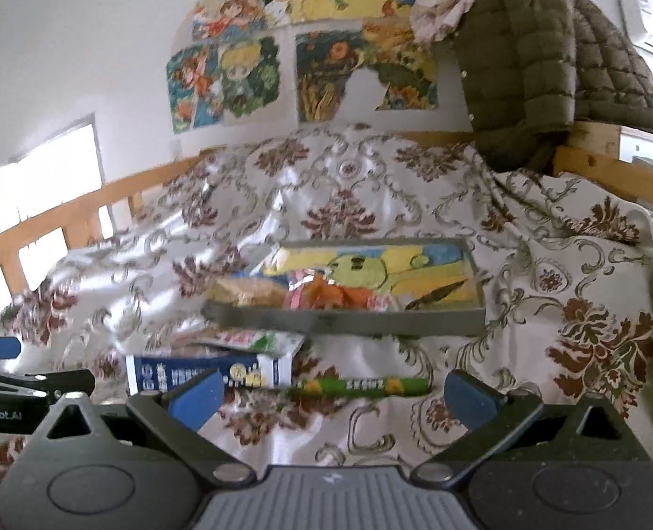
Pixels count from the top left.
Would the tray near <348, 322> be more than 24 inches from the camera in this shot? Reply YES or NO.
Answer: NO
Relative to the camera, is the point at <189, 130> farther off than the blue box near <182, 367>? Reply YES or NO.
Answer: YES
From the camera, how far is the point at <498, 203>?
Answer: 70.4 centimeters.
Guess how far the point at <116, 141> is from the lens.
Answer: The camera is 138.7 centimeters from the point at <116, 141>.
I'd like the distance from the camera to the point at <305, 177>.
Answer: About 85.3 centimeters from the camera.
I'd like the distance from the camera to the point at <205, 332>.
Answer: Depth: 41.0 centimeters.
